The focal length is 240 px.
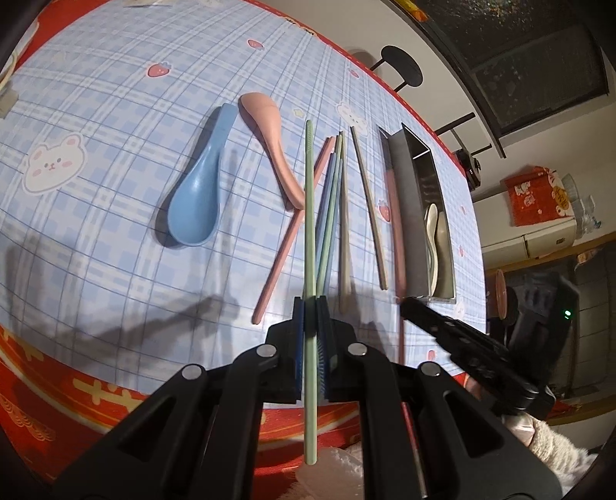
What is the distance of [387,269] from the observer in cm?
27.8

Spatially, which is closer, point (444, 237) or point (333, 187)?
point (333, 187)

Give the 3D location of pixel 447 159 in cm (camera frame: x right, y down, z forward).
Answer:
(41.3, -25.9, 58.5)

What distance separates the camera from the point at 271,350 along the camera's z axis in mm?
79

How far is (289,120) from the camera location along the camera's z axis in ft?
0.797

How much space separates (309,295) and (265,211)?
101 millimetres

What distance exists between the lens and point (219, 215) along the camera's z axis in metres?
0.160

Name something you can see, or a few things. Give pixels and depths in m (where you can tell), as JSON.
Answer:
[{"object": "pale green chopstick", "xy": [308, 215]}, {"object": "blue spoon", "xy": [198, 200], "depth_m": 0.155}, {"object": "blue checked cloth", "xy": [96, 127]}, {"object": "pink spoon", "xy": [270, 142], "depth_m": 0.210}]

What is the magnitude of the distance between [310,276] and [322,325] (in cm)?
3.5

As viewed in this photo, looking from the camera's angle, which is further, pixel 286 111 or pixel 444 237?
pixel 444 237

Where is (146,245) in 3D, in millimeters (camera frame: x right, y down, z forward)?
(-112, -1, 136)

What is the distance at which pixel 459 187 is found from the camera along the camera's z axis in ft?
1.918

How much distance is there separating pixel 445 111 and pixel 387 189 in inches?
53.90

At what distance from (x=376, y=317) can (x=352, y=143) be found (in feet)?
0.744

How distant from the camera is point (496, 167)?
1.439m

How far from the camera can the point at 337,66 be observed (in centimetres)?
35.4

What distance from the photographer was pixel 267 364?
0.073m

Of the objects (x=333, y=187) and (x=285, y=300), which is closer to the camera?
(x=285, y=300)
